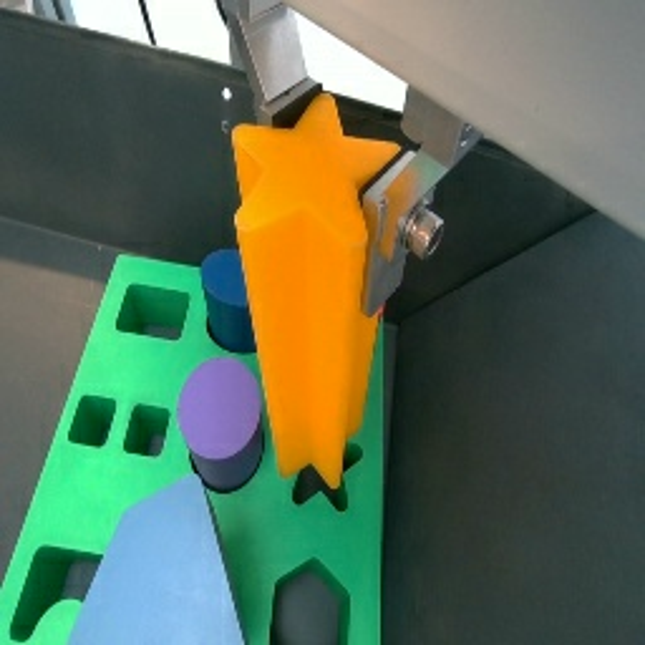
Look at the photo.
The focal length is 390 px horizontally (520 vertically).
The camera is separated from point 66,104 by 33.0 cm.
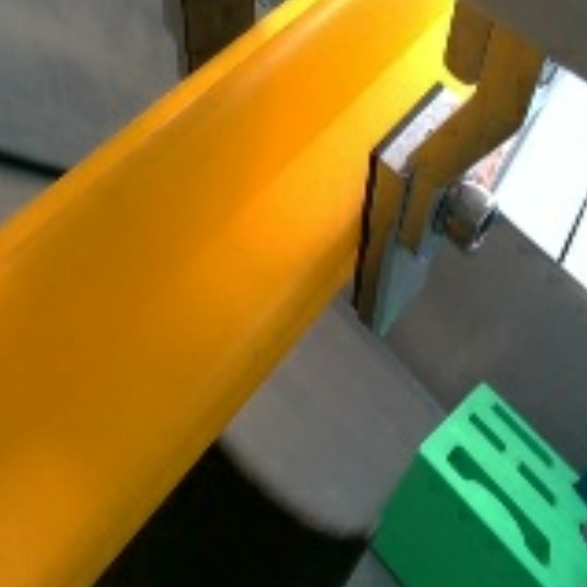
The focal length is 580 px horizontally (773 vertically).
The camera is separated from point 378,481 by 36.8 cm.
